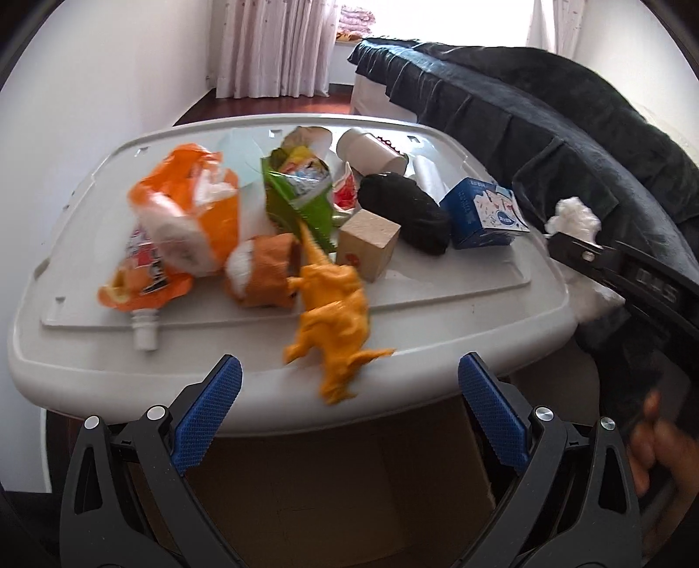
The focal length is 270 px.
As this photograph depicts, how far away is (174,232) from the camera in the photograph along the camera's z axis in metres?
0.131

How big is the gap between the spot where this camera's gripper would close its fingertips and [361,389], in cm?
3.6

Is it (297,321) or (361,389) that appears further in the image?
(297,321)

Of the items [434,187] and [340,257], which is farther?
[434,187]

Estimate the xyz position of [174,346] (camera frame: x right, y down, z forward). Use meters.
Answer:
(-0.118, 0.042, 0.148)

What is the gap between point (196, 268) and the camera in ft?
0.495

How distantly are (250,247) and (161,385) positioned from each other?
106mm

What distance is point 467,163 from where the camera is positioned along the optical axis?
37.8cm

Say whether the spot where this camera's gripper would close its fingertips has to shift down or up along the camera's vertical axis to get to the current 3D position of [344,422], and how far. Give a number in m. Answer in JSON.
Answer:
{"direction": "down", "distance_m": 0.051}

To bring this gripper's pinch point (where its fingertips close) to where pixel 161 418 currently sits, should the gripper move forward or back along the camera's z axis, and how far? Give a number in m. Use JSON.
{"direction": "back", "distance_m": 0.073}

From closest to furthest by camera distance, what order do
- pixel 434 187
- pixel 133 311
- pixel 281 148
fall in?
1. pixel 133 311
2. pixel 281 148
3. pixel 434 187

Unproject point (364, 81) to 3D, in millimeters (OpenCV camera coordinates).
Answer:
(61, -994, 1048)

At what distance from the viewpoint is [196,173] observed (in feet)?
0.497

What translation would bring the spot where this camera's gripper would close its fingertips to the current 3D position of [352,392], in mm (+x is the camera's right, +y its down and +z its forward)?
(0, 28, 17)

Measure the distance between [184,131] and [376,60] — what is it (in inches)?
30.14

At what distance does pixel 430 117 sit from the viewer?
20.29 inches

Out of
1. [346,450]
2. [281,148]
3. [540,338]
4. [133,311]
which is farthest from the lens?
[346,450]

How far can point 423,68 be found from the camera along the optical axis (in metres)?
0.514

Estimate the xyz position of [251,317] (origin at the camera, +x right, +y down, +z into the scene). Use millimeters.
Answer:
(-67, 22, 170)

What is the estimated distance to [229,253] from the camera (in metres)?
0.164

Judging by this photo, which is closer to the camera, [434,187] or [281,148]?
[281,148]

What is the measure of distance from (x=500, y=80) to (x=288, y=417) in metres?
0.697

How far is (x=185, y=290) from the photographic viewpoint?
0.147 meters

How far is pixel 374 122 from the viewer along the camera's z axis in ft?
1.366

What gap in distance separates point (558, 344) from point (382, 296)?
0.190m

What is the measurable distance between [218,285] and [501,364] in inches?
8.70

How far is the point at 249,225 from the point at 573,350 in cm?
38.4
